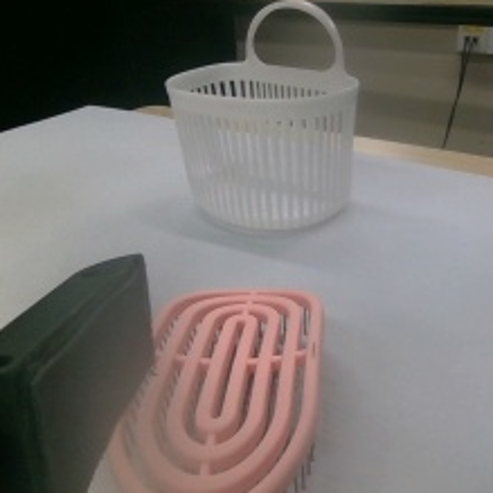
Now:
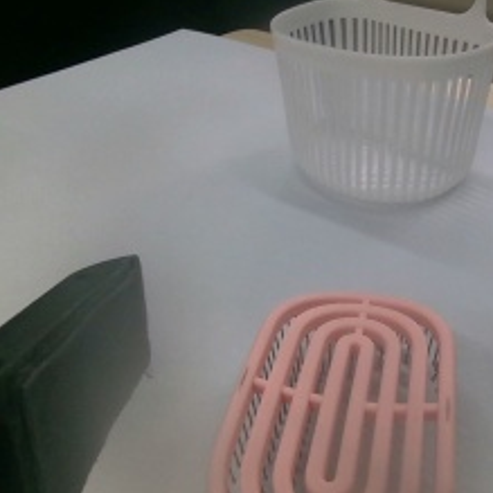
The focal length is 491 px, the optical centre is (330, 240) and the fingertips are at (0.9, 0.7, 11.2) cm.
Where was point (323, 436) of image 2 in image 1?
[210, 387]
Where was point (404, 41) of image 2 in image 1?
[284, 97]
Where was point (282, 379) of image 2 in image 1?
[175, 350]
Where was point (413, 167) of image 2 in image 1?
[296, 198]
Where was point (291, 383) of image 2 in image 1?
[184, 352]
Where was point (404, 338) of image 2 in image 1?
[283, 313]
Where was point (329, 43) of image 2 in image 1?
[221, 102]
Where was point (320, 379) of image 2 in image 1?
[210, 347]
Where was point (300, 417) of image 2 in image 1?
[191, 375]
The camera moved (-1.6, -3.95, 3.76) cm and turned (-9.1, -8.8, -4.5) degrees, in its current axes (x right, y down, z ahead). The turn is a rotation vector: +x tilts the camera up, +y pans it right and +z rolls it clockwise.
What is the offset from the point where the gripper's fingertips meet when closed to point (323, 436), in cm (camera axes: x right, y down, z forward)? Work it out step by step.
Match in image 1: (210, 387)
Lens distortion: small
Corrected for the turn = (210, 387) rotated by (9.1, 8.8, 4.5) degrees = (283, 296)
Shift in y = 296 − 436 = -140 px
Pixels from centre = 296 − 240 = 56 px
Depth = (focal length × move down − pixels from centre × move ahead) / shift = (491 × (-3.95) − 56 × 3.76) / (-140) = (-1939.45 − 210.56) / (-140) = -2150.01 / (-140) = 15.4 cm
Right of the camera = (x − centre x) × depth / focal length = (323 − 330) × 15.4 / 491 = -0.2 cm
Down from the camera = (y − centre y) × depth / focal length = (436 − 240) × 15.4 / 491 = 6.1 cm
From the fingertips = (right, down, depth) − fingertips = (-0.2, 6.1, 15.4) − (0.9, 0.7, 11.2) = (-1.1, 5.4, 4.2) cm
Would the fingertips close on that exact spot? no
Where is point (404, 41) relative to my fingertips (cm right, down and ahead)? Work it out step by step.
Match in image 1: (284, 97)
Lens distortion: small
Corrected for the turn = (284, 97) rotated by (9.1, 8.8, 4.5) degrees = (374, 7)
Shift in y = 7 − 41 = -34 px
Pixels from centre = 7 − 240 = -233 px
Depth = (focal length × move down − pixels from centre × move ahead) / shift = (491 × (-3.95) − (-233) × 3.76) / (-34) = (-1939.45 − (-876.08)) / (-34) = -1063.37 / (-34) = 31.3 cm
Right of the camera = (x − centre x) × depth / focal length = (404 − 330) × 31.3 / 491 = 4.7 cm
Down from the camera = (y − centre y) × depth / focal length = (41 − 240) × 31.3 / 491 = -12.7 cm
From the fingertips = (right, down, depth) − fingertips = (4.7, -12.7, 31.3) − (0.9, 0.7, 11.2) = (3.8, -13.4, 20.1) cm
Would the fingertips close on that exact spot? no
